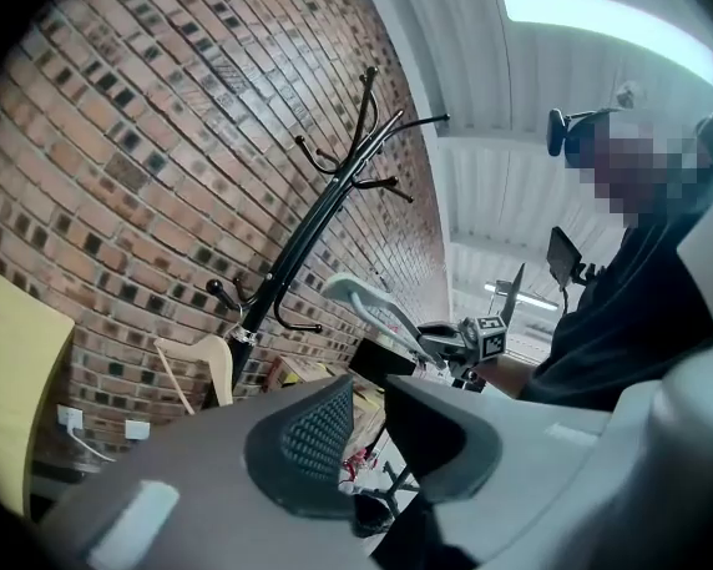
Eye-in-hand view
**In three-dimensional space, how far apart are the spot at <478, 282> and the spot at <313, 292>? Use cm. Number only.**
388

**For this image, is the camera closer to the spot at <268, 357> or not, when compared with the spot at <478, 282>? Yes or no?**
Yes

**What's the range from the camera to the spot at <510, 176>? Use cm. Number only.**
134

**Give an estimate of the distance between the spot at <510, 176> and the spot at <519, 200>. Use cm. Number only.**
32

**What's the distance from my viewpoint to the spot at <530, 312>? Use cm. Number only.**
296

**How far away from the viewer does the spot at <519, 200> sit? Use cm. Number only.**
150

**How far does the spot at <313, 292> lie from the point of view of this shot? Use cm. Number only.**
82

